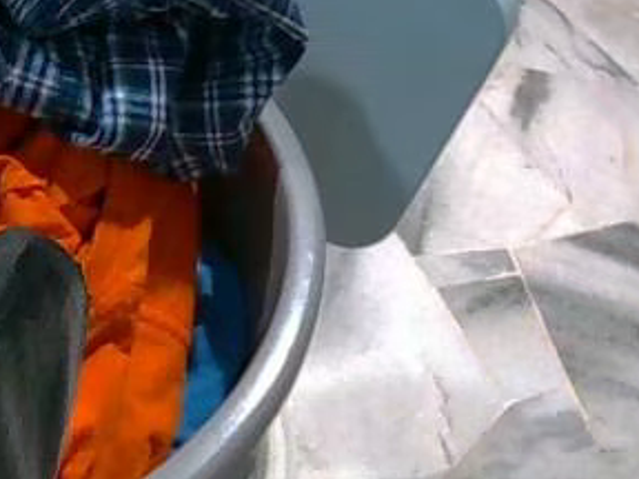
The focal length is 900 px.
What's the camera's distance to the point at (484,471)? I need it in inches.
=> 39.9 inches
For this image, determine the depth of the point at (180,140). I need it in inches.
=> 14.1 inches
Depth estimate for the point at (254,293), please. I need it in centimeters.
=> 41.4 centimeters
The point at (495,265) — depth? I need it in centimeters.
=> 121.4 centimeters
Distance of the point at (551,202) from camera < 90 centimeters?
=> no
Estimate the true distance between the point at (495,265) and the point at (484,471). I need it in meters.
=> 0.310 meters
